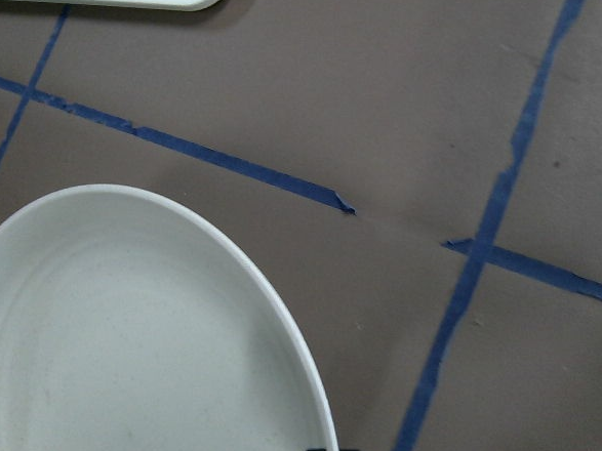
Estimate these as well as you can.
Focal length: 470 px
**Question:** Checking: how far is point column 38, row 36 from my camera right now in m?
**Answer:** About 0.409 m.

**Question:** Point column 407, row 327 or point column 129, row 5: which one is farther away from the camera?
**Answer:** Point column 129, row 5.

**Question:** How far from the camera would you say point column 422, row 405 is in m?
**Answer:** About 0.251 m.

**Question:** I'd like the distance from the camera to point column 409, row 198. In m, please.
**Answer:** About 0.277 m.

**Question:** Estimate the distance from the camera to point column 349, row 106. In m, please.
**Answer:** About 0.301 m.

**Question:** distance camera point column 339, row 370
In m, please.
**Answer:** About 0.266 m.

